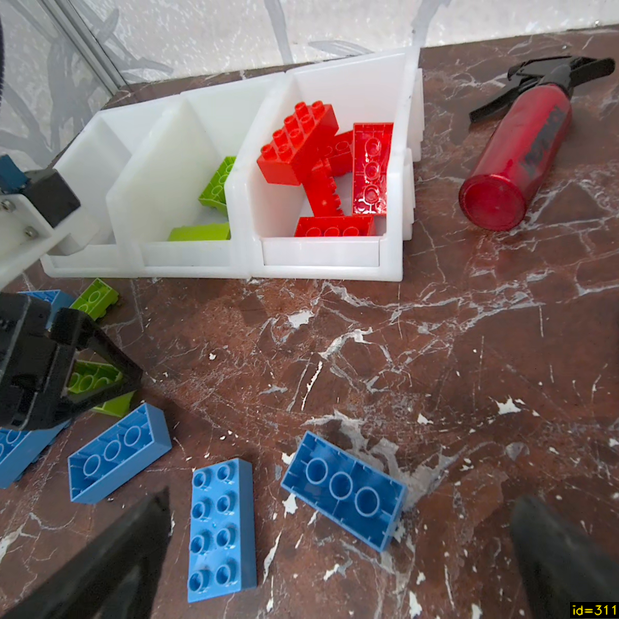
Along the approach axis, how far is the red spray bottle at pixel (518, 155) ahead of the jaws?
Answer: 0.195 meters
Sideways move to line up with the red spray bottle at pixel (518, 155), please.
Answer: 0.128 meters right
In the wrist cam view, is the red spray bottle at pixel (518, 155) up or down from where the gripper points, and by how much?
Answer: 0.070 meters up
